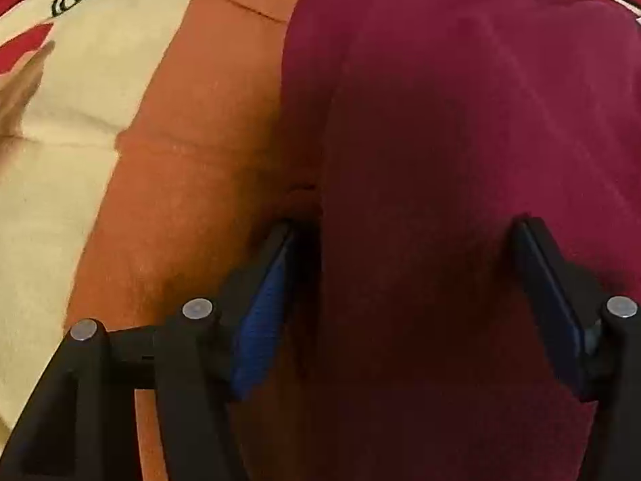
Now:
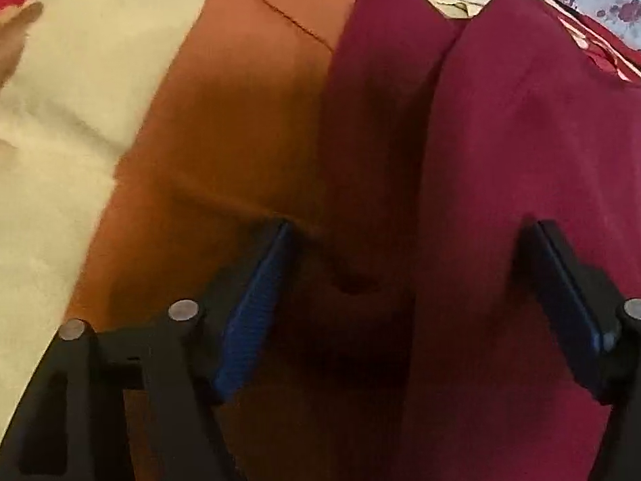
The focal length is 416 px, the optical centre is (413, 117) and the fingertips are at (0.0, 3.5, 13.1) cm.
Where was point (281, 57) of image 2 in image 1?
[252, 42]
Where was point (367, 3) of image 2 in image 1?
out of view
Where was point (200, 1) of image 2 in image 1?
[181, 12]
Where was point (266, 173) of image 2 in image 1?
[243, 128]
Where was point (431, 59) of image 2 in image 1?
[364, 13]
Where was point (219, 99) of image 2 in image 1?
[200, 80]
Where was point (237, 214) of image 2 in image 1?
[220, 162]
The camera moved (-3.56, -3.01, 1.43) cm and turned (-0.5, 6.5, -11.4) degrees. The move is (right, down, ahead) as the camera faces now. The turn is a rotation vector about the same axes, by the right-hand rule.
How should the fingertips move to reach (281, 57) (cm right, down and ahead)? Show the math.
Match in image 1: (252, 42)
Lens distortion: too large to triangulate
Depth ≈ 15.9 cm
Right of the camera ≈ -5.3 cm
Down from the camera ≈ -2.4 cm
Offset = (right, down, depth) - fingertips = (-5.3, -2.4, 15.9) - (0.0, 3.5, 13.1) = (-5.3, -5.9, 2.8) cm
If I closed now, would that point be between the fingertips? no
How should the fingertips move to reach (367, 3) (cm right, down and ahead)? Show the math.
Match in image 1: out of view, so can't triangulate
Depth ≈ 16.9 cm
Right of the camera ≈ -1.9 cm
Down from the camera ≈ -4.8 cm
Offset = (right, down, depth) - fingertips = (-1.9, -4.8, 16.9) - (0.0, 3.5, 13.1) = (-1.9, -8.3, 3.8) cm
If I closed now, would that point be between the fingertips? no
